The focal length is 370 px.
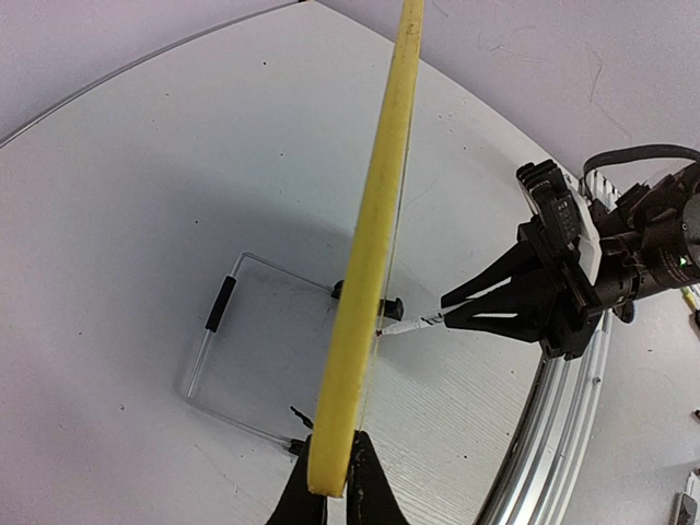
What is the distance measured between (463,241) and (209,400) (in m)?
0.35

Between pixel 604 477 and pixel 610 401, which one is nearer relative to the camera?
pixel 604 477

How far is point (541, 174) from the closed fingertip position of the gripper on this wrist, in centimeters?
17.4

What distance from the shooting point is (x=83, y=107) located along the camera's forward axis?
1.287 feet

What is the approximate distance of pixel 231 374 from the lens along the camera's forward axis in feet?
1.00

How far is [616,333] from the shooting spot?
45.9cm

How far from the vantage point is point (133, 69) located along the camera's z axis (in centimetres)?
44.9

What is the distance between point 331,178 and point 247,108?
156 millimetres

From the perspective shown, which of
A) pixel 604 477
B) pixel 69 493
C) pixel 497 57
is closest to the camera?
pixel 69 493

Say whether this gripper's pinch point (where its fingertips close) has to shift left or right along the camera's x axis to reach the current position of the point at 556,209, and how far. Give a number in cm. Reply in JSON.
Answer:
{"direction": "right", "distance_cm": 12.1}

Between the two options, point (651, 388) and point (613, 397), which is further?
point (651, 388)

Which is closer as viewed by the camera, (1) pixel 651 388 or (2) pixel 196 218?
(2) pixel 196 218

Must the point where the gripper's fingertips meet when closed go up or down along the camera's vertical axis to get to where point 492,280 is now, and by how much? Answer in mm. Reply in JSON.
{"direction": "up", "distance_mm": 34}

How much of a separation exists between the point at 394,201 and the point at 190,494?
0.994ft

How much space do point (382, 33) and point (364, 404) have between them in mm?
769

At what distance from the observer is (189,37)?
1.734 ft

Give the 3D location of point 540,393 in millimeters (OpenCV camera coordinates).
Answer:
(237, 162, 377)

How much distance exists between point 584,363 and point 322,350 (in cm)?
35.7

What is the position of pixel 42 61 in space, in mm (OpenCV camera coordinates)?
(-403, -262, 342)

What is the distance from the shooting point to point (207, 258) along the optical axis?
1.150ft

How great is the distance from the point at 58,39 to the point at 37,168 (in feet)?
0.62

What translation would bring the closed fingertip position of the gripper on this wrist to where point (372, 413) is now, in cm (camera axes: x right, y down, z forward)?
(2.9, 9.4, 22.9)

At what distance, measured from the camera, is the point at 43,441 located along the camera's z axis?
22.0 centimetres

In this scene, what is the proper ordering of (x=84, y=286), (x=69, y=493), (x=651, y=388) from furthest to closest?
(x=651, y=388) → (x=84, y=286) → (x=69, y=493)

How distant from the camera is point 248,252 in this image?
1.204ft

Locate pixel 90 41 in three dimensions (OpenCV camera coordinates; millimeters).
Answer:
(-361, -309, 391)

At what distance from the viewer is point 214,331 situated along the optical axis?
317 millimetres
